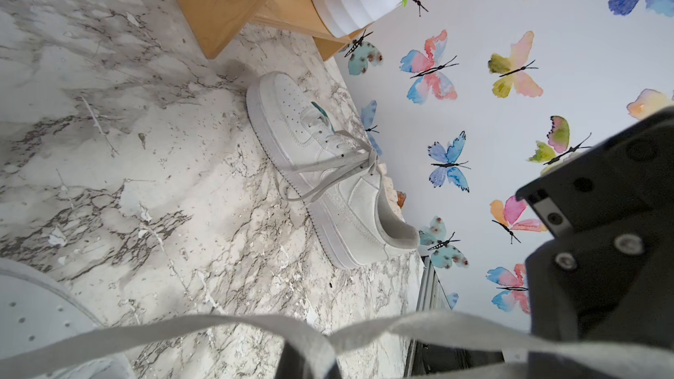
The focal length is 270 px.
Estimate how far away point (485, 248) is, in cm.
71.5
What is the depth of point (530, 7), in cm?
55.7
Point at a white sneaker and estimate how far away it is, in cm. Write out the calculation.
Pixel: (326, 162)
Opposite edges: (273, 72), (384, 259)
Size in the image = √((384 - 273)² + (259 - 72)²) = 217 px
True size ≈ 26.4 cm
Depth = focal length × true size / size in the image = 270 × 26.4 / 217 = 32.8 cm
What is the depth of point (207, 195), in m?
0.269
